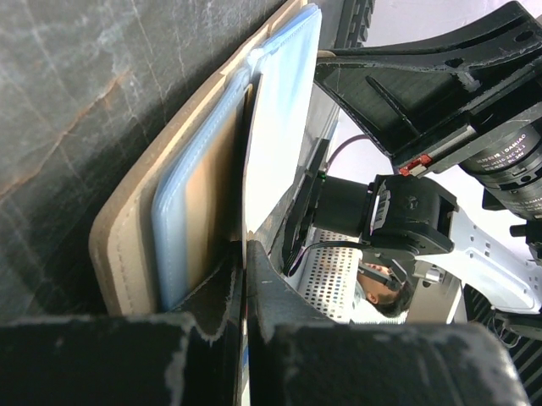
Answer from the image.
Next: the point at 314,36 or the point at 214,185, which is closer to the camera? The point at 214,185
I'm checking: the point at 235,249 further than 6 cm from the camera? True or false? True
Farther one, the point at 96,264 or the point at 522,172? The point at 522,172
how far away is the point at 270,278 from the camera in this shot 10.2 cm
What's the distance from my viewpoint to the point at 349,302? 72.6 cm
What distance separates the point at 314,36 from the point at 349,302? 64.0 cm
